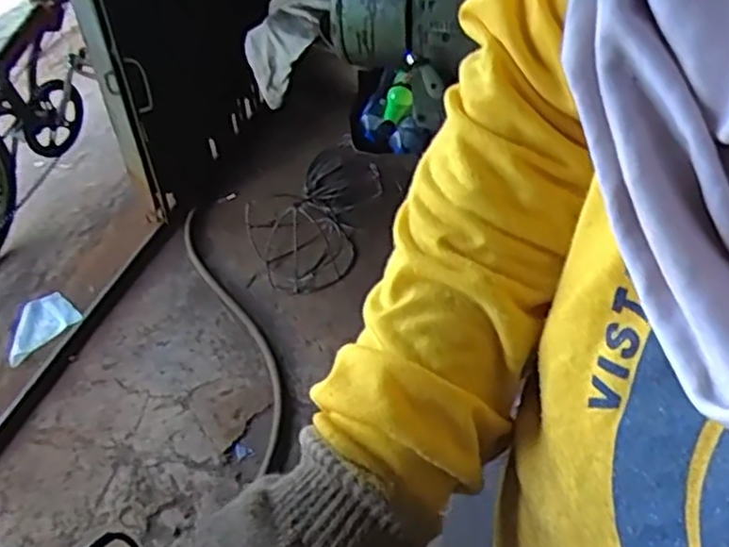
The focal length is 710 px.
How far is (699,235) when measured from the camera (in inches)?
6.63

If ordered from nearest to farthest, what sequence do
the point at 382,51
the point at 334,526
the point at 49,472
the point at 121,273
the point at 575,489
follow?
the point at 575,489, the point at 334,526, the point at 382,51, the point at 49,472, the point at 121,273

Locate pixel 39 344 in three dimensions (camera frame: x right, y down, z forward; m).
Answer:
(-0.711, 0.156, 1.575)

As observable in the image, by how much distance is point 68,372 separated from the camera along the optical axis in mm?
1514

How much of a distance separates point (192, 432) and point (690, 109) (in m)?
1.359

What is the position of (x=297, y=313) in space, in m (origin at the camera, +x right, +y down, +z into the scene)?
(-0.151, 0.091, 1.615)

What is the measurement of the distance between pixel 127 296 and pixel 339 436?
4.844ft

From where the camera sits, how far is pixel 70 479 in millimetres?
1333

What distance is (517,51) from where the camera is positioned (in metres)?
0.289

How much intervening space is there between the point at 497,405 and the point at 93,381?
1352mm

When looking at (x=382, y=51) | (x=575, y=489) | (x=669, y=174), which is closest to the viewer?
(x=669, y=174)

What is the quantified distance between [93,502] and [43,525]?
0.088m

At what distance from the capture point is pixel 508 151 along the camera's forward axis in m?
0.301

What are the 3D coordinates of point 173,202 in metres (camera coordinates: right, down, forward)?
(-0.495, -0.184, 1.856)

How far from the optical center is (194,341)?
1.578 metres

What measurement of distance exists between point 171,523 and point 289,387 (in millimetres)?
348

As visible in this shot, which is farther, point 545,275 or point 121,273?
point 121,273

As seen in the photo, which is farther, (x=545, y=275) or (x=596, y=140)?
(x=545, y=275)

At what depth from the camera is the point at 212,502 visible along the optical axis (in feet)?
4.308

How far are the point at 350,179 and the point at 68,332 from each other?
0.768 metres

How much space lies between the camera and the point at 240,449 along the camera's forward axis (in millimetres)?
1391

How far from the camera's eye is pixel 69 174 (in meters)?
2.040

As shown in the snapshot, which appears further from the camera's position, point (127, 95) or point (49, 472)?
point (127, 95)
